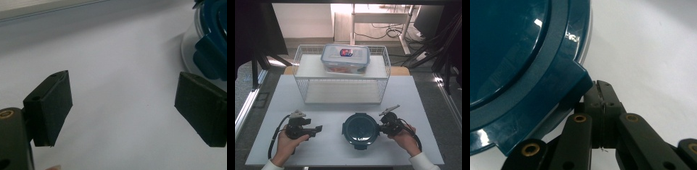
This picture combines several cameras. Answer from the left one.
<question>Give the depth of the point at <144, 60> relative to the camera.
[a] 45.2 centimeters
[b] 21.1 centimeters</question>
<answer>[b]</answer>
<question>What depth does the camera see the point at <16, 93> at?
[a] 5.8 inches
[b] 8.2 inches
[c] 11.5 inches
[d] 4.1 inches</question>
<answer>[a]</answer>
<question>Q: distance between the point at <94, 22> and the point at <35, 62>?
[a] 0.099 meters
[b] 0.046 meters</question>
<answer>[a]</answer>
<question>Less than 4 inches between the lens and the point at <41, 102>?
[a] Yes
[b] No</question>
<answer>[a]</answer>
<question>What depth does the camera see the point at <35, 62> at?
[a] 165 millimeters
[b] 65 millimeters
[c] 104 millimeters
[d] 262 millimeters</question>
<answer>[a]</answer>
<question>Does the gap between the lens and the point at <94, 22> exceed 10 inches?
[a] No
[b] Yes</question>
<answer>[a]</answer>
